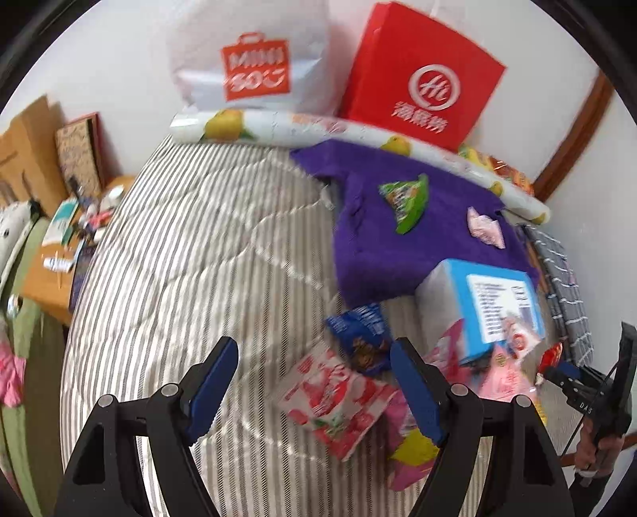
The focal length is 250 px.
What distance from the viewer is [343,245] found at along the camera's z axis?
7.85 inches

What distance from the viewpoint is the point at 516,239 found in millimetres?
304

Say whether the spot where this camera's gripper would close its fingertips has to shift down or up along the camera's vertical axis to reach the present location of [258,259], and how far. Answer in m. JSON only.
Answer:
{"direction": "up", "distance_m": 0.050}

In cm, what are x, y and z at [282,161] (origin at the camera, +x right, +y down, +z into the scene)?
(-4.3, -15.7, 30.5)

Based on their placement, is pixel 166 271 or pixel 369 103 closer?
pixel 166 271

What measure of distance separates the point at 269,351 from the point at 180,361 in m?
0.071

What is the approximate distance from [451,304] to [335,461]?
0.509 feet

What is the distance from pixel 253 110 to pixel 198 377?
327 millimetres

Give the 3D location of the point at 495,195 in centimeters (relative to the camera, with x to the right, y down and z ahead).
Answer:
(34.3, -15.3, 35.0)

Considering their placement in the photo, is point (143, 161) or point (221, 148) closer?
point (221, 148)

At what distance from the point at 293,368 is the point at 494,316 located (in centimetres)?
17.8

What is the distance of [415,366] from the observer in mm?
86

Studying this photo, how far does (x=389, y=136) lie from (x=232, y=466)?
1.372 ft

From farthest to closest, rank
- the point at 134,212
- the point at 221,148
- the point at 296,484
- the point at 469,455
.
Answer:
the point at 221,148, the point at 134,212, the point at 296,484, the point at 469,455

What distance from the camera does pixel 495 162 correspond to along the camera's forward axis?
45.2cm

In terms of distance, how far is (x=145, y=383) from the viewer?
141mm

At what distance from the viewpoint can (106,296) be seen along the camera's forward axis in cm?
16.4

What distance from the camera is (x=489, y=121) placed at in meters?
0.389

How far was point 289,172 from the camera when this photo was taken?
295 millimetres

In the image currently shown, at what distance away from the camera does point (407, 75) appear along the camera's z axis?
0.251 meters

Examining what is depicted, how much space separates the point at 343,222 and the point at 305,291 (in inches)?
2.74

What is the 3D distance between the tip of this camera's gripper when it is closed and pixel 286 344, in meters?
0.062

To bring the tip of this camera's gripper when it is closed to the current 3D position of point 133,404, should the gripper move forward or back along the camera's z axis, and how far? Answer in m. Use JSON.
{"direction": "back", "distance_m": 0.071}

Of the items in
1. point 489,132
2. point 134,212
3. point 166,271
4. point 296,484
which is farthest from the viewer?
point 489,132

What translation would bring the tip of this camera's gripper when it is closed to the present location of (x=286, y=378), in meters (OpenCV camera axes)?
(-0.021, 0.042, 0.042)

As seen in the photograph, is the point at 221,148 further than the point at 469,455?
Yes

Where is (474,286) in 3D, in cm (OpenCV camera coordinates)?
(14.1, 0.9, 18.2)
